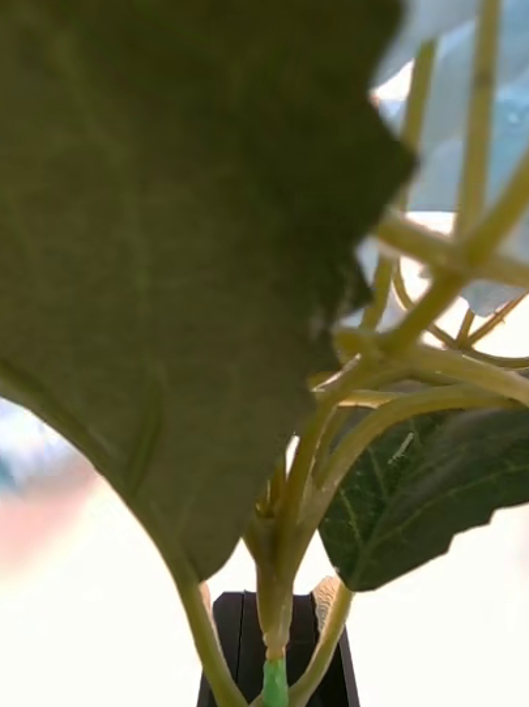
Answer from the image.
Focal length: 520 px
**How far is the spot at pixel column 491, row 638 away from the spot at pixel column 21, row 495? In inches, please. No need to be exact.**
That's roughly 14 inches.

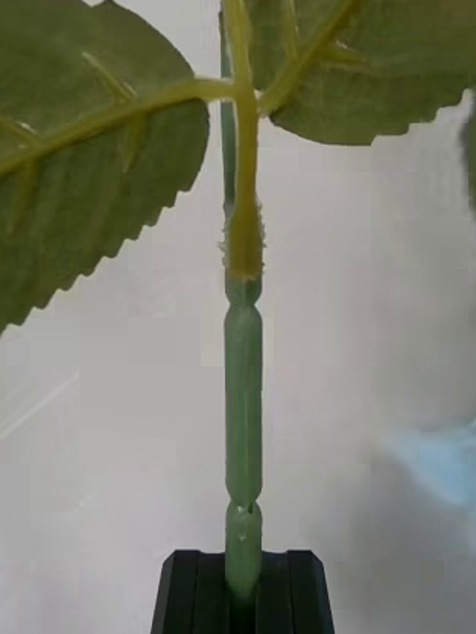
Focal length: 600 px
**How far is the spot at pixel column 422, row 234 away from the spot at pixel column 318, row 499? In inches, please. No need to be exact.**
That's roughly 4 inches.

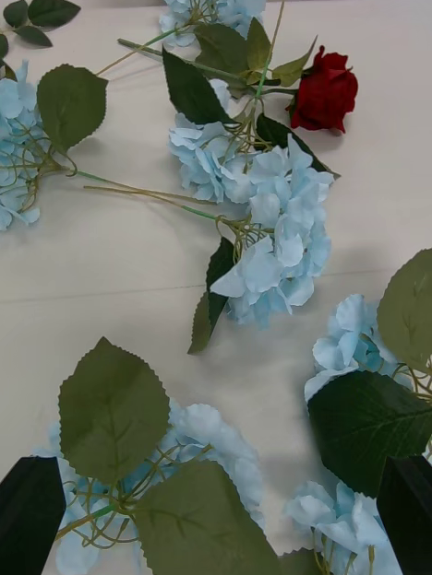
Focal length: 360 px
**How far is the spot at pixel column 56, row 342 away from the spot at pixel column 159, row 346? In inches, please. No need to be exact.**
That's roughly 4 inches.

